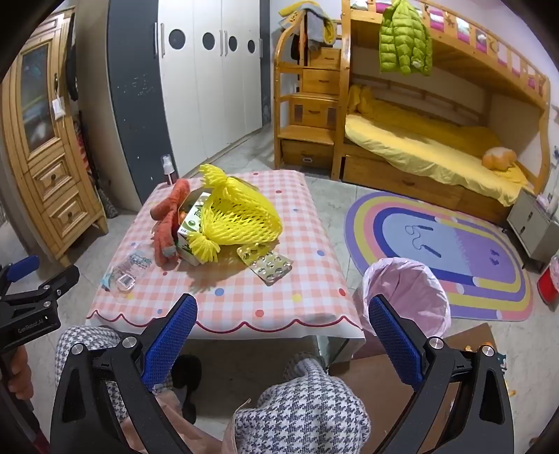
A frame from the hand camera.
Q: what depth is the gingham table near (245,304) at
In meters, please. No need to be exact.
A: About 0.30 meters from the camera.
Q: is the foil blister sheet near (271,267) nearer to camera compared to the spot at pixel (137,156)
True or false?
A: true
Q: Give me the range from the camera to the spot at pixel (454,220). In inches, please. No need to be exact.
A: 45 inches or so.
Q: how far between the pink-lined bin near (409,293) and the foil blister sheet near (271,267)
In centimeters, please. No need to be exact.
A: They're about 48 centimeters apart.
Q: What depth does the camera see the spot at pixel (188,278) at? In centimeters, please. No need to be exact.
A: It's about 33 centimeters away.
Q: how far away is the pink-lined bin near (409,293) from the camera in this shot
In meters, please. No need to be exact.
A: Close to 0.57 meters.
